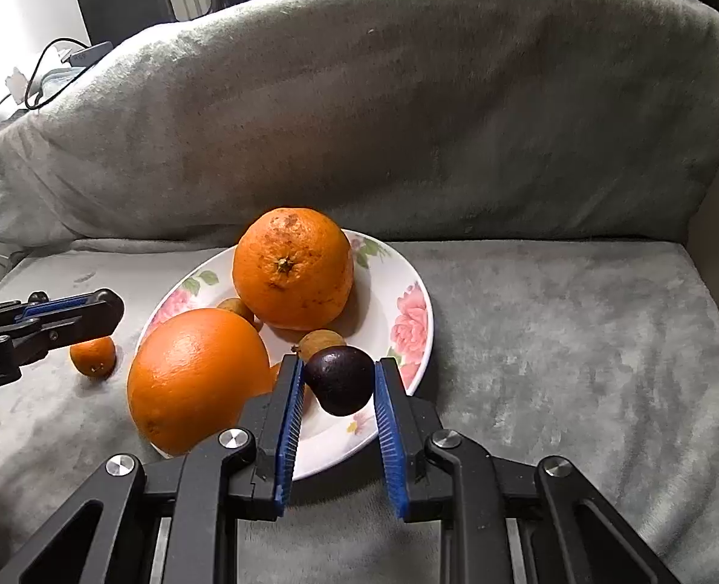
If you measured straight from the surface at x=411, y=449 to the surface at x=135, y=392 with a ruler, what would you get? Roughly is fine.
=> 11 cm
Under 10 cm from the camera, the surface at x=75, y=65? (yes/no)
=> no
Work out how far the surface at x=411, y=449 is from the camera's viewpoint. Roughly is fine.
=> 8 cm
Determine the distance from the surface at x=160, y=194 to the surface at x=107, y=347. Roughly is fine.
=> 14 cm
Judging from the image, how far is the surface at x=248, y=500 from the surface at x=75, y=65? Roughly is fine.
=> 49 cm
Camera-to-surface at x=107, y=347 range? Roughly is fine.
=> 22 cm
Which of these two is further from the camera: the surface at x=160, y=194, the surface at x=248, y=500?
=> the surface at x=160, y=194
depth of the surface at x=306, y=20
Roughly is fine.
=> 18 cm
